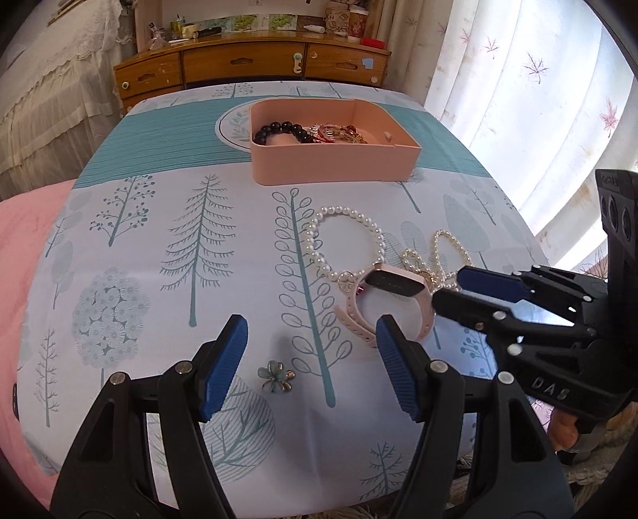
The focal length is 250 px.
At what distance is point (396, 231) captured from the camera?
0.221 metres

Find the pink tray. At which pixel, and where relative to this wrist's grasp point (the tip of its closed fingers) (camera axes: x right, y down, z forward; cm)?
[335, 168], offset (2.3, -11.7, 10.5)

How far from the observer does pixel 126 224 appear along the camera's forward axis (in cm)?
19.4

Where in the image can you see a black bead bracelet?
(281, 130)

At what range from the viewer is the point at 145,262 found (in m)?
0.174

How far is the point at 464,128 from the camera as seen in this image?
0.508 metres

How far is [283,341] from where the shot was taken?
154mm

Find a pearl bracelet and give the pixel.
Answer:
(344, 239)

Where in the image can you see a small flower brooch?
(275, 376)

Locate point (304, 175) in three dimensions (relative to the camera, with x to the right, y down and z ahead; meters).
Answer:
(-0.008, -0.074, 0.236)

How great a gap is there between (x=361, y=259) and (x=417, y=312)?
0.063 meters

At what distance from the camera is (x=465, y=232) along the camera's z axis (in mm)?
233

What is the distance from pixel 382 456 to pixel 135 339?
189 mm

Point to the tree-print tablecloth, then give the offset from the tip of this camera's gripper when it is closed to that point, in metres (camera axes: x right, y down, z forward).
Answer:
(167, 248), offset (-0.124, -0.037, 0.054)

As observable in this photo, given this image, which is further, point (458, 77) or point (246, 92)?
point (458, 77)

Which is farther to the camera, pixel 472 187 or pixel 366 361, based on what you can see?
pixel 472 187

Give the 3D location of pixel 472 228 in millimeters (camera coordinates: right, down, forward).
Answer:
(185, -26, 239)

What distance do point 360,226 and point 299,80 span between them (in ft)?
2.999

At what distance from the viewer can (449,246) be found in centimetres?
21.8

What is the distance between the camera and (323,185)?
24.6cm

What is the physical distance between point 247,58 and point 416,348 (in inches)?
41.38

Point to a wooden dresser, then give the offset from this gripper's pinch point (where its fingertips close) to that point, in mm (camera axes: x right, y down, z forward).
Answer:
[247,66], offset (-257, -764, 615)

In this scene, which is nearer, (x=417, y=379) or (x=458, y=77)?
(x=417, y=379)
